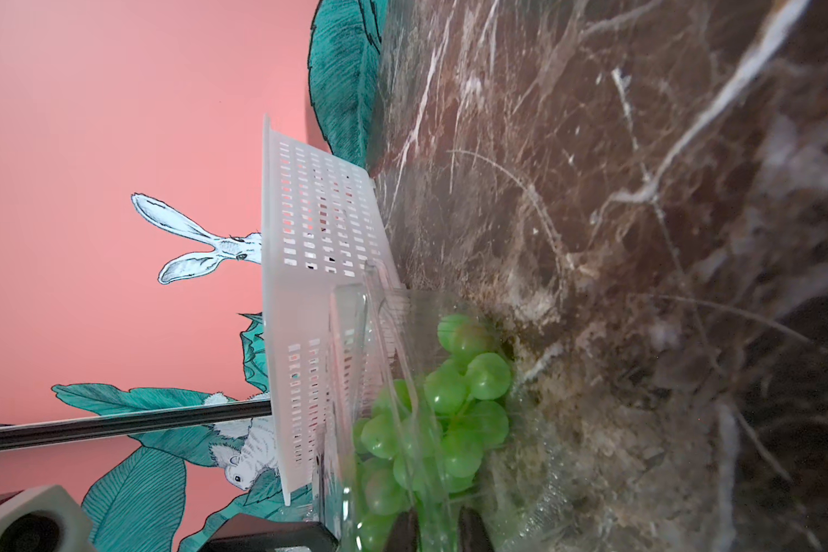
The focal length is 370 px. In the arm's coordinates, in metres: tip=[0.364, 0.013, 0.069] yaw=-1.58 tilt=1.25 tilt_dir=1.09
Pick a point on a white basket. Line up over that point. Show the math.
White basket: pixel (322, 221)
Spot straight below the gripper: (611, 489)
Gap right in the image ≈ -0.230 m
Gap up in the image ≈ 0.118 m
Image right, in the arm's axes = (cos(yaw), sin(yaw)) = (cos(-1.58), sin(-1.58)) = (-0.009, -1.000)
Image up, in the arm's axes = (-sin(yaw), cos(yaw)) = (1.000, -0.009)
Move = gap right × image right + gap up × image up = -0.230 × (-0.009, -1.000) + 0.118 × (1.000, -0.009) = (0.120, 0.229) m
Goal = tip + move = (0.364, 0.013) + (0.120, 0.229) = (0.484, 0.242) m
Length of the move = √(0.120² + 0.229²) = 0.259 m
Lined up before moving (within 0.02 m)? 0.259 ≥ 0.02, so no
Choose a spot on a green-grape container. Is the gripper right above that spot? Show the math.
Green-grape container: pixel (520, 524)
Spot straight below the gripper: (611, 489)
Gap right in the image ≈ -0.050 m
Gap up in the image ≈ -0.036 m
Image right, in the arm's axes = (cos(yaw), sin(yaw)) = (cos(-1.58), sin(-1.58)) = (-0.009, -1.000)
Image up, in the arm's axes = (-sin(yaw), cos(yaw)) = (1.000, -0.009)
Move = gap right × image right + gap up × image up = -0.050 × (-0.009, -1.000) + (-0.036) × (1.000, -0.009) = (-0.036, 0.050) m
Goal = tip + move = (0.364, 0.013) + (-0.036, 0.050) = (0.328, 0.063) m
Length of the move = √((-0.036)² + 0.050²) = 0.062 m
Lined up (within 0.02 m)? 0.062 ≥ 0.02, so no
